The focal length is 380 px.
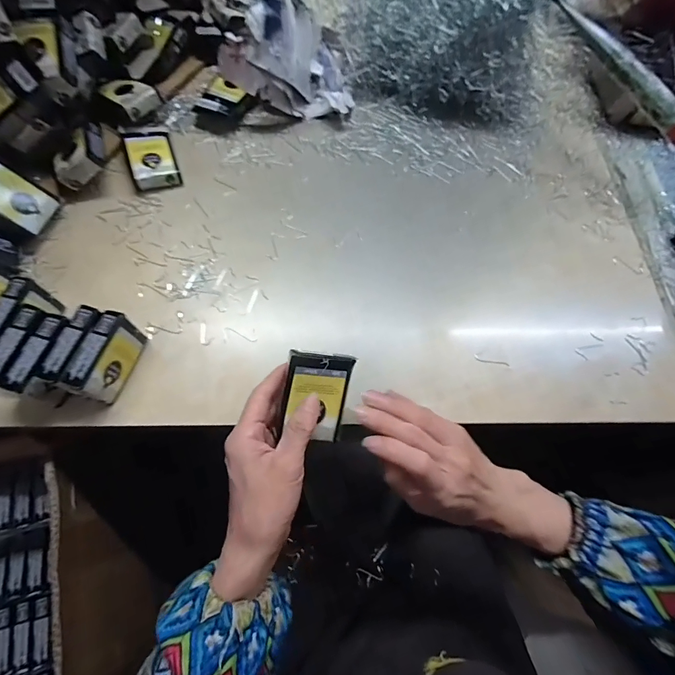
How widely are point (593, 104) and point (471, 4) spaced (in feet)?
0.865

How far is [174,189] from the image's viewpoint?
1.528 ft

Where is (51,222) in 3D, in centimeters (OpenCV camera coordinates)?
(-32.9, -13.3, 43.5)

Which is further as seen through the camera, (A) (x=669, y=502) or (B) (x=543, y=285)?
(A) (x=669, y=502)

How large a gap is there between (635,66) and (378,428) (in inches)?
19.07

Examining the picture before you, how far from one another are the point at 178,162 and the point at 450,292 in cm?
37.5

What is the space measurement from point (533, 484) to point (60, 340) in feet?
1.411

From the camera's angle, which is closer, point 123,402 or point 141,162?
point 123,402

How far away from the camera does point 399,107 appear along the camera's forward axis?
0.538 metres

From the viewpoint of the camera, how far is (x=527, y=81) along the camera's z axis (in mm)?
558

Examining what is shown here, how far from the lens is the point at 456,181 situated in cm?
49.4

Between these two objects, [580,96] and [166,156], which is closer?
[166,156]

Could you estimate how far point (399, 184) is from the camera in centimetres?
49.0

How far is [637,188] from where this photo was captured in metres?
0.500

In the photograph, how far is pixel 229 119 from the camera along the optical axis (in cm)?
51.2

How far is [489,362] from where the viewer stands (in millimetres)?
398

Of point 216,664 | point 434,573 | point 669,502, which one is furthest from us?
point 669,502

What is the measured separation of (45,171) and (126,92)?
0.462 ft

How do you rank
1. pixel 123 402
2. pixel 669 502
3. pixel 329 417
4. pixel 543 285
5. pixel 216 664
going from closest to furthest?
pixel 216 664, pixel 329 417, pixel 123 402, pixel 543 285, pixel 669 502

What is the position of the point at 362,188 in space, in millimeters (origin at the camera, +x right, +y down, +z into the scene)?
(33, -191, 484)

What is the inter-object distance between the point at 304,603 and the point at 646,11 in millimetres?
905

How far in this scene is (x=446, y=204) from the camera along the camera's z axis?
480 mm

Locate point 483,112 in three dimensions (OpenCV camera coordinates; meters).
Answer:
(0.205, -0.315, 0.529)
